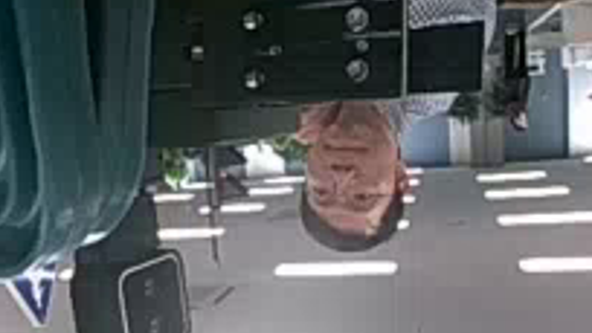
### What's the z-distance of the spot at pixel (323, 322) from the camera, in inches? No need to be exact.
167 inches.

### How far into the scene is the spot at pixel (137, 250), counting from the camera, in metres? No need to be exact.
0.26 metres.

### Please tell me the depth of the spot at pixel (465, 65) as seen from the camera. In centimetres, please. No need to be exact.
25 centimetres.

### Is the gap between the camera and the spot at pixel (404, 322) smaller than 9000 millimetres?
Yes.

